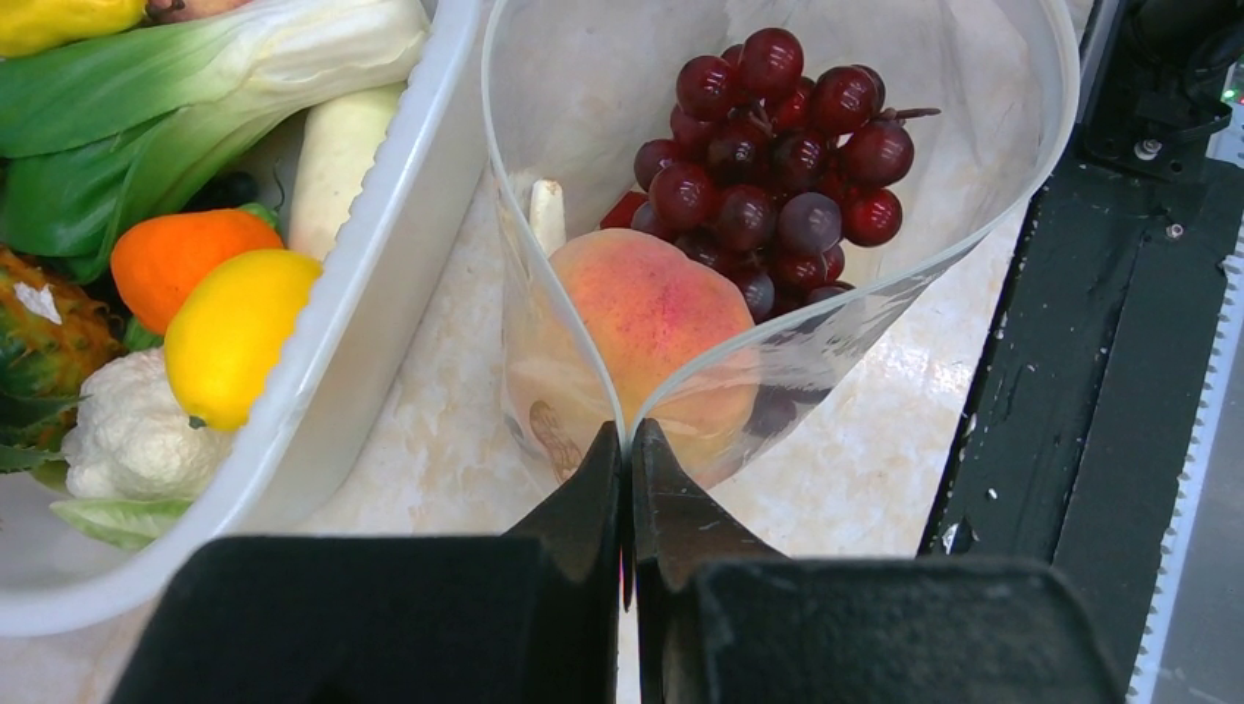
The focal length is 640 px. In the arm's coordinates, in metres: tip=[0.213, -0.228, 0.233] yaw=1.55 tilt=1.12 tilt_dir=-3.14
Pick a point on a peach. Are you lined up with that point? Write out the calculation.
Peach: at (659, 307)
Spot straight below the gripper: (652, 480)
Gap right in the picture ≈ 0.006 m
Gap up in the picture ≈ 0.036 m
Picture right, in the arm's axes = (cos(yaw), sin(yaw)) = (cos(1.55), sin(1.55)) = (0.021, 1.000)
Picture up, in the arm's axes = (-sin(yaw), cos(yaw)) = (-1.000, 0.021)
Move = gap right · picture right + gap up · picture up = 0.006 · (0.021, 1.000) + 0.036 · (-1.000, 0.021) = (-0.036, 0.007) m
Target = tip + move = (0.213, -0.228) + (-0.036, 0.007) = (0.177, -0.221) m
Distance to move = √((-0.036)² + 0.007²) = 0.037 m
Lined up (within 0.02 m)? 0.037 ≥ 0.02, so no
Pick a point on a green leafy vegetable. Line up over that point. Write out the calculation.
Green leafy vegetable: at (118, 521)
Spot straight below the gripper: (652, 480)
Gap right in the picture ≈ -0.211 m
Gap up in the picture ≈ -0.022 m
Picture right, in the arm's axes = (cos(yaw), sin(yaw)) = (cos(1.55), sin(1.55)) = (0.021, 1.000)
Picture up, in the arm's axes = (-sin(yaw), cos(yaw)) = (-1.000, 0.021)
Move = gap right · picture right + gap up · picture up = -0.211 · (0.021, 1.000) + (-0.022) · (-1.000, 0.021) = (0.018, -0.211) m
Target = tip + move = (0.213, -0.228) + (0.018, -0.211) = (0.231, -0.439) m
Distance to move = √(0.018² + (-0.211)²) = 0.212 m
Lined up already (within 0.02 m)? 0.212 ≥ 0.02, so no
